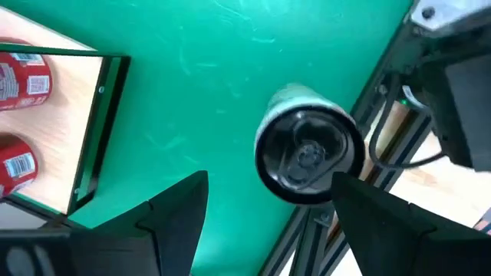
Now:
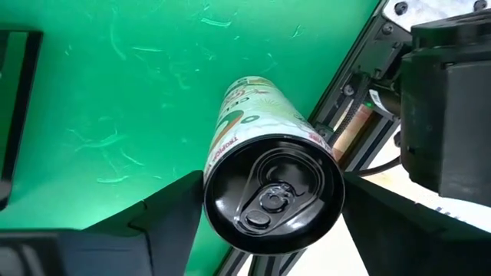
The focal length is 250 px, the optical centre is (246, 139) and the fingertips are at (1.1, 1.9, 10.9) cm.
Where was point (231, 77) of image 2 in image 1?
[275, 85]
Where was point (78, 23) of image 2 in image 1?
[156, 48]
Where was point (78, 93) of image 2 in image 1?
[153, 105]
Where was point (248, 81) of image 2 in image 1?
[289, 85]
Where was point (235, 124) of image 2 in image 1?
[275, 106]
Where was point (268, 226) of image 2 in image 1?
[306, 180]
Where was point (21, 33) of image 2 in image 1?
[116, 58]
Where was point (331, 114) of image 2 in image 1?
[368, 113]
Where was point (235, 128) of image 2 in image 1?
[275, 107]
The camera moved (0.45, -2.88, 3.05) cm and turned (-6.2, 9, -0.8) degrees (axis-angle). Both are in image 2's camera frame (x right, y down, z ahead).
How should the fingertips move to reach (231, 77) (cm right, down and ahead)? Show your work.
In image 1: (275, 85)
Lens distortion: small
Corrected for the turn = (275, 85) rotated by (6.2, -9, 0.8) degrees = (237, 56)
Parallax in y = 56 − 77 = -21 px
Pixels from centre = 56 − 139 = -83 px
Depth = (focal length × move down − pixels from centre × move ahead) ÷ parallax = (250 × (-2.88) − (-83) × 3.05) ÷ (-21) = (-720 − (-253.15)) ÷ (-21) = -466.85 ÷ (-21) = 22.2 cm
Right of the camera = (x − centre x) × depth ÷ focal length = (231 − 246) × 22.2 ÷ 250 = -1.3 cm
Down from the camera = (y − centre y) × depth ÷ focal length = (77 − 139) × 22.2 ÷ 250 = -5.5 cm
From the fingertips = (right, down, depth) − fingertips = (-1.3, -5.5, 22.2) − (1.1, 1.9, 10.9) = (-2.4, -7.4, 11.3) cm
If I closed now, would that point be between the fingertips? no
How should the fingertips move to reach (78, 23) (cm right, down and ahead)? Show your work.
In image 1: (156, 48)
Lens distortion: small
Corrected for the turn = (156, 48) rotated by (6.2, -9, 0.8) degrees = (104, 6)
Parallax in x = 104 − 78 = 26 px
Pixels from centre = 104 − 246 = -142 px
Depth = (focal length × move right − pixels from centre × move ahead) ÷ parallax = (250 × 0.45 − (-142) × 3.05) ÷ 26 = (112.5 − (-433.1)) ÷ 26 = 545.6 ÷ 26 = 21.0 cm
Right of the camera ≈ -14.3 cm
Down from the camera ≈ -9.9 cm
From the fingertips = (right, down, depth) − fingertips = (-14.3, -9.9, 21.0) − (1.1, 1.9, 10.9) = (-15.4, -11.8, 10.1) cm
If I closed now, would that point be between the fingertips? no
